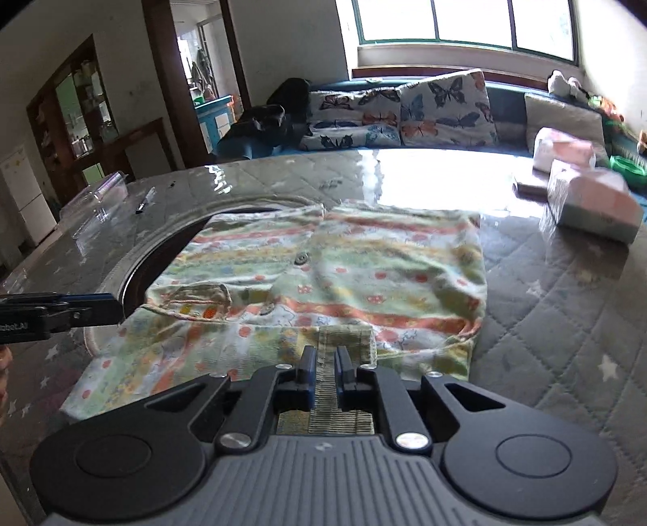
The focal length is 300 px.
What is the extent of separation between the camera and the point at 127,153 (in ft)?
7.92

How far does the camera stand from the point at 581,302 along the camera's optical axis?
7.37 inches

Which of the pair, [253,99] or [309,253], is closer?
[309,253]

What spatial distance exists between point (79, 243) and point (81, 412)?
1.593 ft

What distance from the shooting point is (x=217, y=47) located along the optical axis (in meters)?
3.15

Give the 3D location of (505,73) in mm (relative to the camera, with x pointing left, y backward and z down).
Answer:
(-1392, -1570, -1583)

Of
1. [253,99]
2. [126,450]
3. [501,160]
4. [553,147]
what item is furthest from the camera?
[253,99]

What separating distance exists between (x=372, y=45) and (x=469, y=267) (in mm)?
2643

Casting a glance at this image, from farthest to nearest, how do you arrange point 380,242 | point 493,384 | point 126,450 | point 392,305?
point 380,242
point 392,305
point 493,384
point 126,450

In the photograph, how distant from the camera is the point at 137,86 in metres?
1.99

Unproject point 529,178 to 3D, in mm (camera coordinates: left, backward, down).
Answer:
(-308, -355, -153)

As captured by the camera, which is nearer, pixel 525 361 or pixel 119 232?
pixel 525 361

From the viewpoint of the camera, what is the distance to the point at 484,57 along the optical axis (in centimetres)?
169.4

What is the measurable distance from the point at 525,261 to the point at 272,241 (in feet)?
0.87

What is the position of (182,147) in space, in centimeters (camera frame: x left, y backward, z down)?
(130.9, -238.8, -123.8)

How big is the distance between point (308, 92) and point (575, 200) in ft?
6.15

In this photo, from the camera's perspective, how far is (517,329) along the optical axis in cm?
18.6

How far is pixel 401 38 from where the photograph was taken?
1.92 metres

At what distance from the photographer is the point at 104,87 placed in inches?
78.96

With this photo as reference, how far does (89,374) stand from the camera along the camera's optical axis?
192 millimetres

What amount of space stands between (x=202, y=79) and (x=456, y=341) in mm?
4409

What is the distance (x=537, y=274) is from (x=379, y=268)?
150 mm

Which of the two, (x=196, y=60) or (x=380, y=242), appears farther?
(x=196, y=60)
